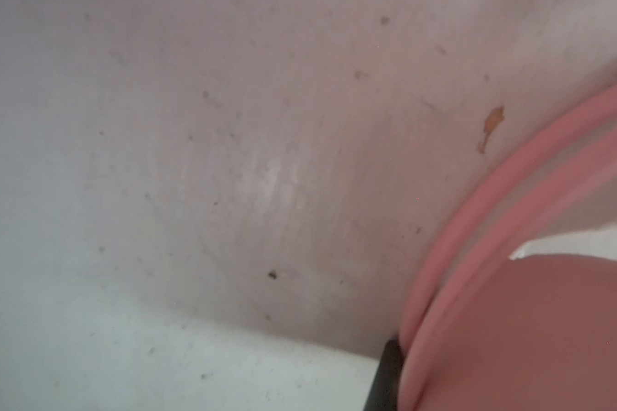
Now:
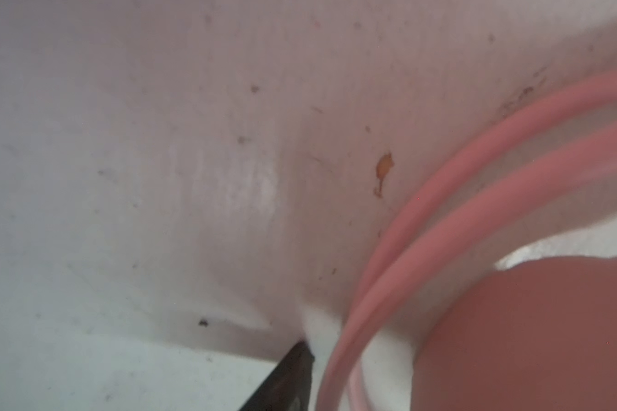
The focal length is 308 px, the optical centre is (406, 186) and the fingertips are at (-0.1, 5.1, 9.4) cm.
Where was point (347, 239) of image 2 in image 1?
[440, 196]
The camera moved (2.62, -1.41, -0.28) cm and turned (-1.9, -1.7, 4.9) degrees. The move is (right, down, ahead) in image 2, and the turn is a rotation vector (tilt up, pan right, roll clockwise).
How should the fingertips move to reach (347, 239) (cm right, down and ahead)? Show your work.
Match in image 1: (440, 196)
Lens distortion: small
Without the rotation = (440, 196) rotated by (1.9, 1.7, -4.9) degrees = (450, 182)
Parallax in x = 450 - 347 = 103 px
Pixels from centre = 450 - 406 = 44 px
Depth = (focal length * move right - pixels from centre * move ahead) / parallax = (308 * 2.62 - 44 * (-0.28)) / 103 = (806.96 - (-12.32)) / 103 = 819.28 / 103 = 8.0 cm
Right of the camera = (x - centre x) * depth / focal length = (347 - 406) * 8.0 / 308 = -1.5 cm
Down from the camera = (y - centre y) * depth / focal length = (239 - 186) * 8.0 / 308 = 1.4 cm
Offset = (right, down, depth) - fingertips = (-1.5, 1.4, 8.0) - (-0.1, 5.1, 9.4) = (-1.4, -3.7, -1.4) cm
Between the fingers? no
